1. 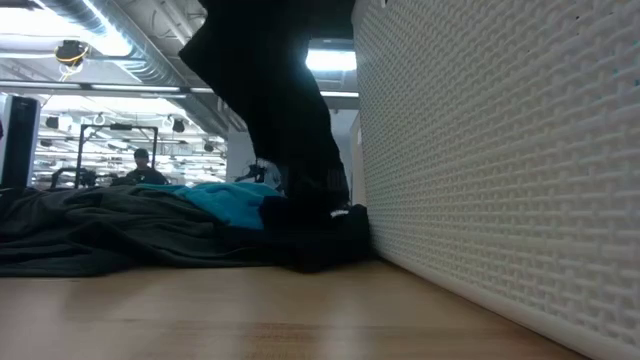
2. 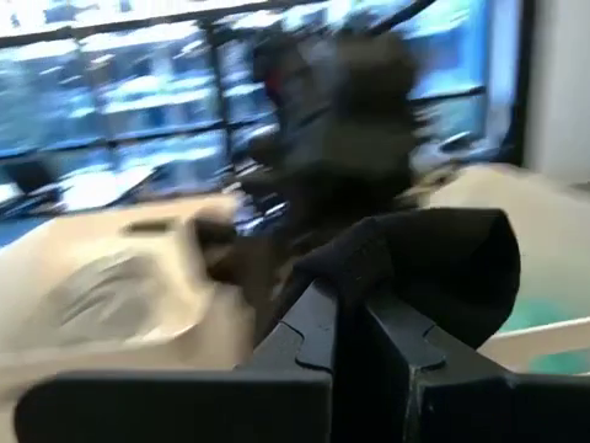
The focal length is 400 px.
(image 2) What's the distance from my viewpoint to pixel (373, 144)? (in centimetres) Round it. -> about 21 cm
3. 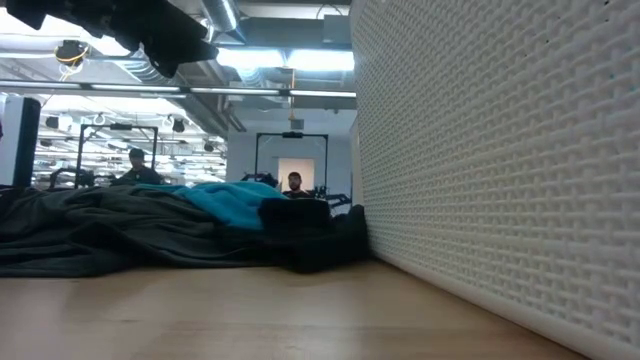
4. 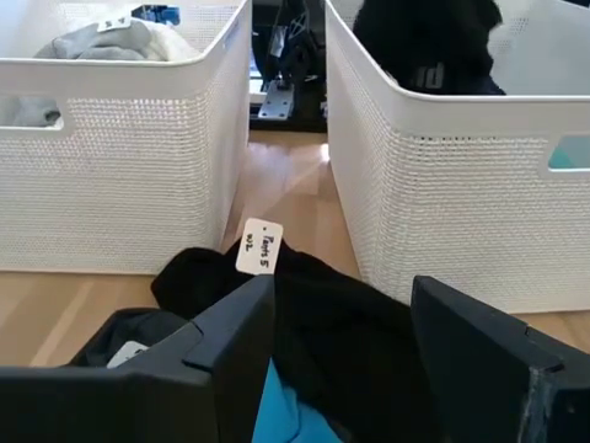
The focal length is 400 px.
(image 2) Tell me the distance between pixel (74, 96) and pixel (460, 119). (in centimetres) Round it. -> about 319 cm
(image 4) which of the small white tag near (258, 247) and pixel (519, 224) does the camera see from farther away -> the small white tag near (258, 247)
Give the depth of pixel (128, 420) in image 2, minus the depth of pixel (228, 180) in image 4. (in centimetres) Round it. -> -42 cm
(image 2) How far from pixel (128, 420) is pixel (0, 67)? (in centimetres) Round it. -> about 403 cm
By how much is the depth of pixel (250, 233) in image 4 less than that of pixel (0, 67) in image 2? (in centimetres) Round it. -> 274 cm
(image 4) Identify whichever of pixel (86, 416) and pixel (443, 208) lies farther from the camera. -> pixel (443, 208)
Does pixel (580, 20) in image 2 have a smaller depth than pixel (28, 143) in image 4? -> no
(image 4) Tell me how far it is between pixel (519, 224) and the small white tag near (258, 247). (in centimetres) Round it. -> about 21 cm
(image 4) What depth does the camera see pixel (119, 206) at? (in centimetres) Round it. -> about 34 cm
